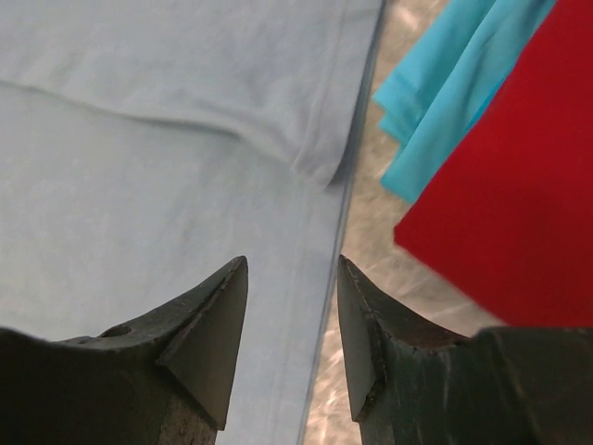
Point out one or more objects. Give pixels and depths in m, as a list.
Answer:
- adjacent teal t-shirt [445,94]: 0.173 m

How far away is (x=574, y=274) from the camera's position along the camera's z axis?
0.430 ft

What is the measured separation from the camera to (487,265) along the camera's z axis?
0.457 ft

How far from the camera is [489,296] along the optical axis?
0.14 meters

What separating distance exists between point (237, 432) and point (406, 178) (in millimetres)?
202

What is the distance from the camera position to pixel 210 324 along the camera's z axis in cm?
9.3

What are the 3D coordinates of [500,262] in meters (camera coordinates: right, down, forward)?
(0.075, 0.016, 0.137)

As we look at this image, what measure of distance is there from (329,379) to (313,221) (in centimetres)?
10.4

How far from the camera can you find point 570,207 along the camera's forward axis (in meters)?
0.13

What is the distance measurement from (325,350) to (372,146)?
127 millimetres

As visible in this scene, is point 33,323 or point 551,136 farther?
point 33,323

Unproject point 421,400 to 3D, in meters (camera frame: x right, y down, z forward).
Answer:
(0.017, 0.026, 0.052)

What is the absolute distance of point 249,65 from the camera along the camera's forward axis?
19.8 centimetres

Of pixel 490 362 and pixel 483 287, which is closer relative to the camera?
pixel 490 362

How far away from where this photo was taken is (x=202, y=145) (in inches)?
8.23

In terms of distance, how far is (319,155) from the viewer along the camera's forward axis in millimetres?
176

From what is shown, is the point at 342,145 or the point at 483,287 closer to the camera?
the point at 483,287

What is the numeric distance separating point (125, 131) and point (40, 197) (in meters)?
0.07
